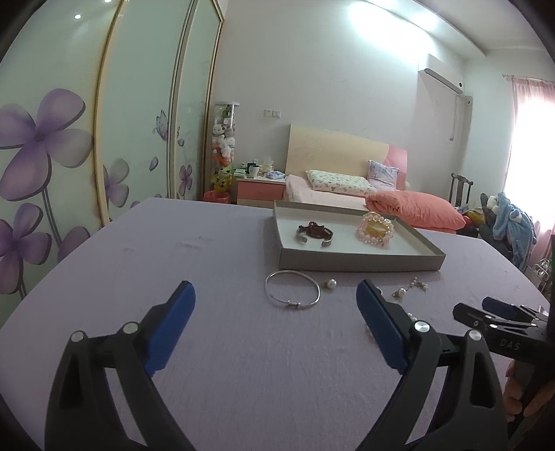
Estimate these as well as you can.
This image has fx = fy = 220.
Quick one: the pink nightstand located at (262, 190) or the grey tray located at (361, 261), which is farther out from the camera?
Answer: The farther one is the pink nightstand.
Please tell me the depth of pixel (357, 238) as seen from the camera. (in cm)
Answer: Depth: 42.3 cm.
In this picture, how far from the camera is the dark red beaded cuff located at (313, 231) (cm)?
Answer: Around 41.2 cm.
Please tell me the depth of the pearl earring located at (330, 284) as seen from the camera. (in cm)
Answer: Roughly 27.1 cm.
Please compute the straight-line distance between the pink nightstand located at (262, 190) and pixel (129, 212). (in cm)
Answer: I'd say 166.3 cm.
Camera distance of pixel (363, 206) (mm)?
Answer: I'd say 1686 mm.
